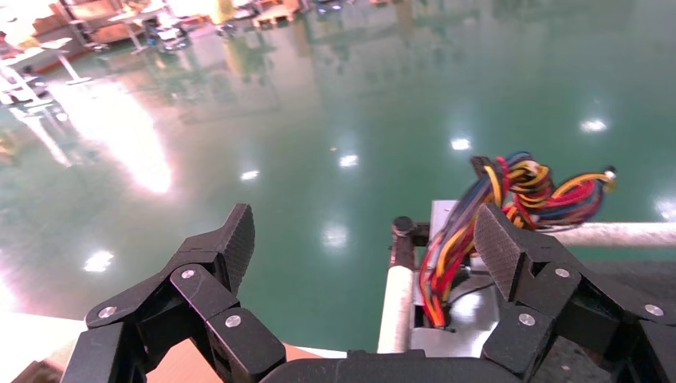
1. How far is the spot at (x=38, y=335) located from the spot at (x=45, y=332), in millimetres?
17 millimetres.
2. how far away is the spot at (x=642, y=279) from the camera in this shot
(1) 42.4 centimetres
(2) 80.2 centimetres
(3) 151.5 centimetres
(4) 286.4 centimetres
1
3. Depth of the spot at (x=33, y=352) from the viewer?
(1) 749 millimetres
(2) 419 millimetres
1
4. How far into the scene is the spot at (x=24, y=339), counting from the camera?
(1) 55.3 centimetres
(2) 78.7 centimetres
2
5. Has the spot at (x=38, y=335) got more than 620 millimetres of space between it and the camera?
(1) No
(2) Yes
2
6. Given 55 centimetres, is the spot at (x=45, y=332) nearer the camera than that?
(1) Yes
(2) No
2
